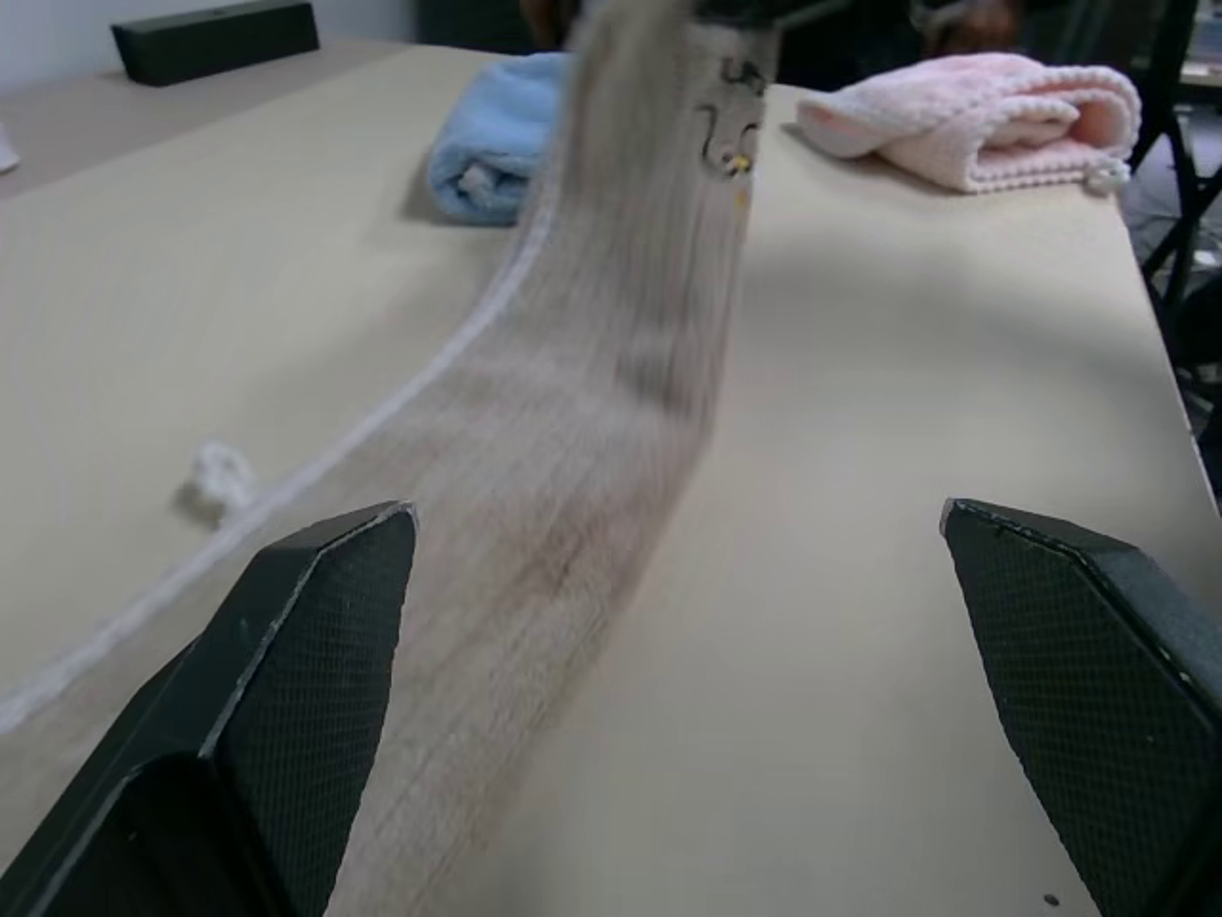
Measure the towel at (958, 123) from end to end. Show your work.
Real size ≈ 20.5 cm
Opposite edges: (799, 123), (1138, 123)
Apparent size = 1138 - 799 = 339 px
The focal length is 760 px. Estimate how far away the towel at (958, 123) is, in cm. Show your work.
Distance = focal length * real size / apparent size = 760 * 20.5 / 339 = 46.0 cm
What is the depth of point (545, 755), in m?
0.165
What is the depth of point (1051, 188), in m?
0.460
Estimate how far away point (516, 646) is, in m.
0.186
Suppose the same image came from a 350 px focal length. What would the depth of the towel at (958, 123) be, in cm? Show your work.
Distance = focal length * real size / apparent size = 350 * 20.5 / 339 = 21.2 cm
